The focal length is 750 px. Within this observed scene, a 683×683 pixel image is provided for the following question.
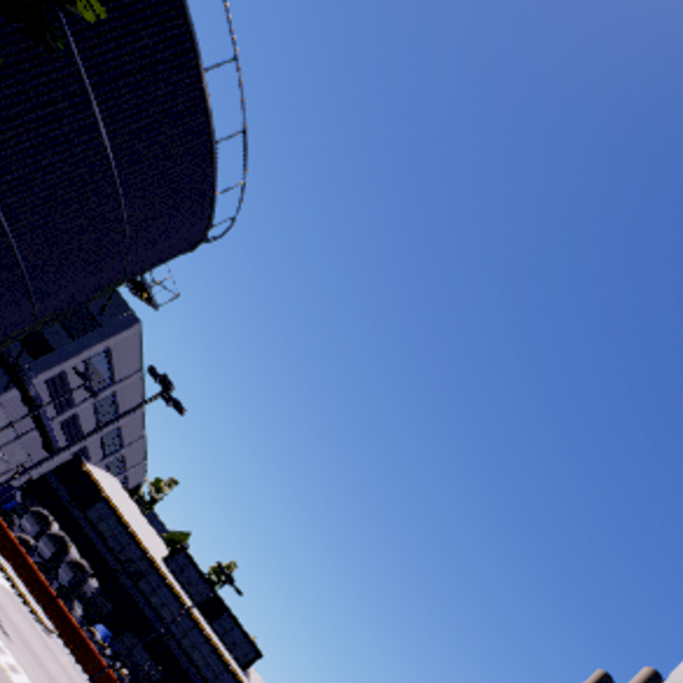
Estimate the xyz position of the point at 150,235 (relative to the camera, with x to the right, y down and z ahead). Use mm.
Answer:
(-5682, -2867, 24136)

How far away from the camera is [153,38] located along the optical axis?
20.3m

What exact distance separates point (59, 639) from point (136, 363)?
21.5m

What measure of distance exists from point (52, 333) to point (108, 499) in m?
13.1

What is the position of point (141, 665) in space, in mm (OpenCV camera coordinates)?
(-14260, 23299, 50766)

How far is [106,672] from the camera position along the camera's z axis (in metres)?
42.5

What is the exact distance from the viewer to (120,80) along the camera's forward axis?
66.3ft

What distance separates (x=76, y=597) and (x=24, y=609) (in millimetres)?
12674

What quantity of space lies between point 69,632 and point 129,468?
36.6 meters

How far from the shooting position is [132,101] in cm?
2064

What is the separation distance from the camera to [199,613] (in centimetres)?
5543

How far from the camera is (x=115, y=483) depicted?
65118mm

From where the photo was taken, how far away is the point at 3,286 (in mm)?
21423

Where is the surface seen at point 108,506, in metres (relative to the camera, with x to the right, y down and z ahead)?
(-17.11, 12.65, 55.12)

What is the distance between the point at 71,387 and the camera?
175ft

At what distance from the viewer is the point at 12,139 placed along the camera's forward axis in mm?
19181
